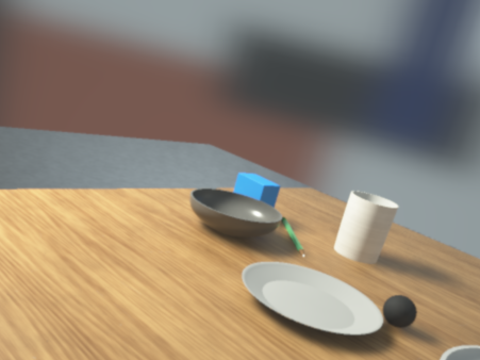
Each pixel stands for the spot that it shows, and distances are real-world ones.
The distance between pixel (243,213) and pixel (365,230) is 16.4 cm.
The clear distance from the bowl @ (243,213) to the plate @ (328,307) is 6.5 cm.
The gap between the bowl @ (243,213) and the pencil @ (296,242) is 3.4 cm.
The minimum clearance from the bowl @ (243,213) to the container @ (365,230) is 9.0 cm.
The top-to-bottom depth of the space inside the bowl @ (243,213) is 3.0 cm.
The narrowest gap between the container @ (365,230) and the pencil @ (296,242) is 5.7 cm.
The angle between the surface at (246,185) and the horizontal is 90°.
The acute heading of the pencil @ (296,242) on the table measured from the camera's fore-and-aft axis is 9°.
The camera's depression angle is 12°.
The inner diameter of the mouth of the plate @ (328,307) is 13.7 cm.
